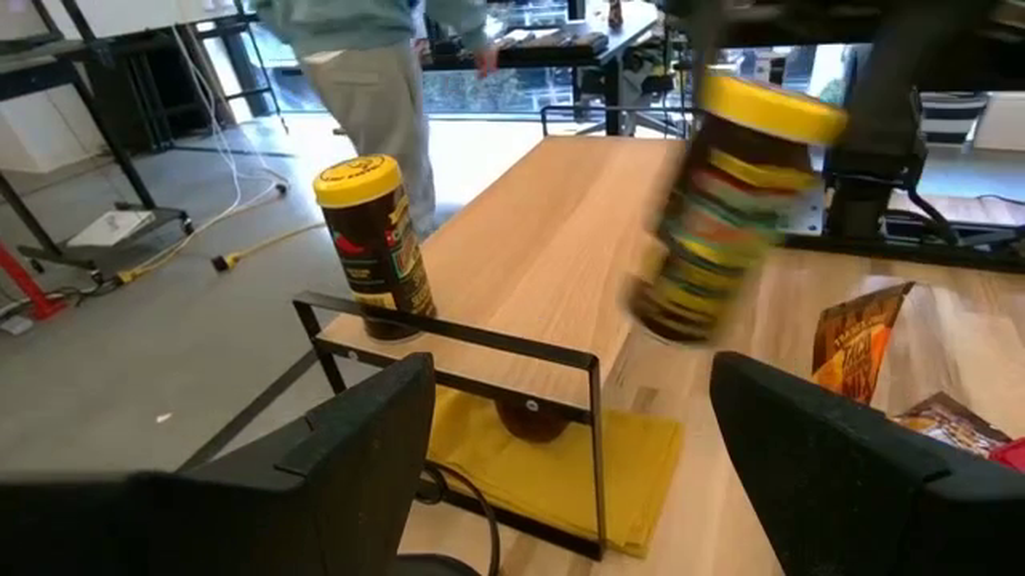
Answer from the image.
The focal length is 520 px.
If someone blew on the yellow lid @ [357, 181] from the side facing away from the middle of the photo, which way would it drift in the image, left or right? right
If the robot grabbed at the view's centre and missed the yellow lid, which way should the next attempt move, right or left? left
